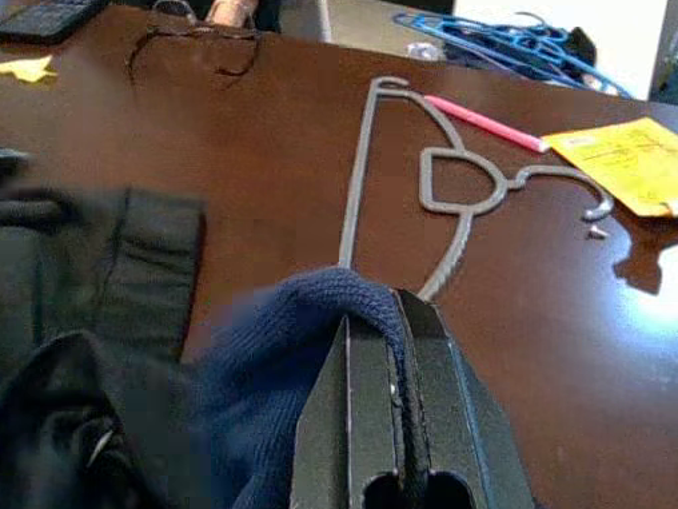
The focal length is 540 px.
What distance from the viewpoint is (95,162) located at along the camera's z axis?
44.9cm

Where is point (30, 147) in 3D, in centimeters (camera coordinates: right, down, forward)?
(-27.0, -9.3, 47.0)

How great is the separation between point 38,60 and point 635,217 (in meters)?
0.62

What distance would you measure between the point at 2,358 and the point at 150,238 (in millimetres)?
110

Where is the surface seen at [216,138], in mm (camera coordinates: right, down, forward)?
(-108, -103, 476)

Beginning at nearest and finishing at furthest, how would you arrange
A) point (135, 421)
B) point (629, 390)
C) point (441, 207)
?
1. point (135, 421)
2. point (629, 390)
3. point (441, 207)

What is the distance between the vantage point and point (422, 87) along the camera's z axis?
1.780 ft

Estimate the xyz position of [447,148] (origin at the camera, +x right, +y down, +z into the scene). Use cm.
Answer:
(9.2, -9.0, 45.9)

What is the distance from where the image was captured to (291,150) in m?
0.46

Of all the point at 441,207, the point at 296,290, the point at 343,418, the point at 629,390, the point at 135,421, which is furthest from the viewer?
the point at 441,207

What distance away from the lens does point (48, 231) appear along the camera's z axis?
13.91 inches

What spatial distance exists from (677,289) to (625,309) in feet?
0.14

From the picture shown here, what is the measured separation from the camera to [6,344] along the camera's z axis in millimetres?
283

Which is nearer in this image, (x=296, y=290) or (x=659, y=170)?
(x=296, y=290)

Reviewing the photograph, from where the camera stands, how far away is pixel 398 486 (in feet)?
0.22

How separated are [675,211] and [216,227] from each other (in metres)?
0.33

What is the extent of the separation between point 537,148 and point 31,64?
0.54m

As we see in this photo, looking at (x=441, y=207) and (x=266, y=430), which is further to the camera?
(x=441, y=207)

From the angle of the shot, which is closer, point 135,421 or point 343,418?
point 343,418

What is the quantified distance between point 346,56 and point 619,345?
1.402 feet

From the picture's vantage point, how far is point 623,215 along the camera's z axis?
1.299ft

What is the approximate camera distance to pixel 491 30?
0.72m

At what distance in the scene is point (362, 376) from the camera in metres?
0.08
